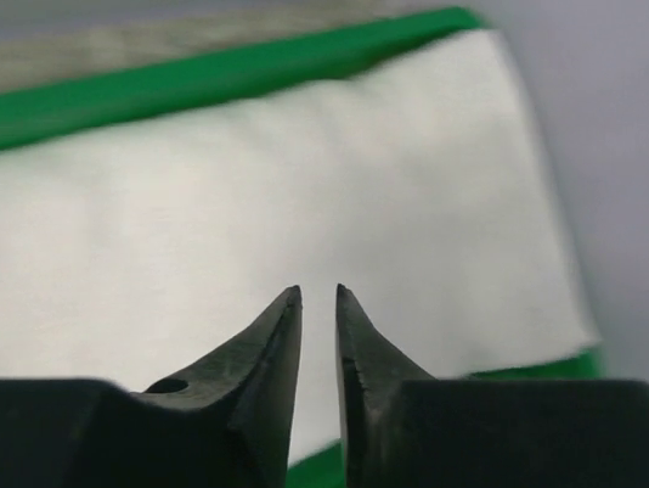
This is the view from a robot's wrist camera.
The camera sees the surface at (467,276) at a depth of 25.6 centimeters.
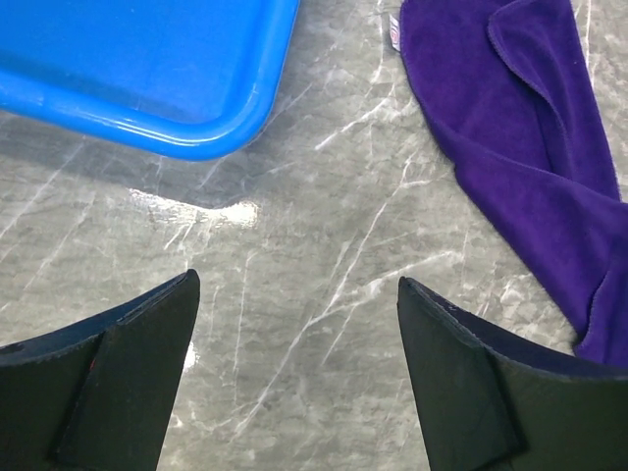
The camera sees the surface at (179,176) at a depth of 31.0 centimeters.
